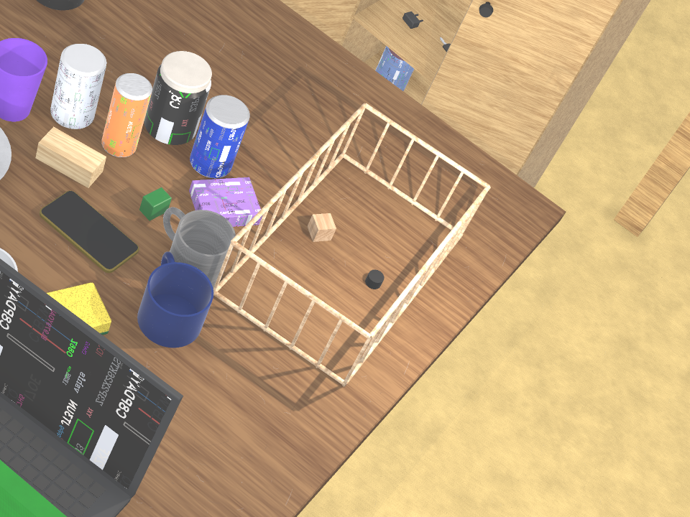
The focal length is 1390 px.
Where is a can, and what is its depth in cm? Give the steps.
Location: (77, 85)
Edges: (68, 127), (87, 44)
Apparent span = √((87 - 68)² + (127 - 44)²) = 85 px
True span ≈ 13.1 cm
Distance = focal length × true span / apparent span = 1390 × 13.1 / 85 = 214.2 cm
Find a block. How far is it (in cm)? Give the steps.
Location: (70, 157)
Edges: (41, 140), (100, 174)
Apparent span = √((100 - 41)² + (174 - 140)²) = 68 px
True span ≈ 9.7 cm
Distance = focal length × true span / apparent span = 1390 × 9.7 / 68 = 198.3 cm
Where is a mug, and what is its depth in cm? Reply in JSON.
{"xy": [201, 238], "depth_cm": 199.9}
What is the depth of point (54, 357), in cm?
168.1
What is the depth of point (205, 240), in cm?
200.0
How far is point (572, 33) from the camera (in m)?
2.678
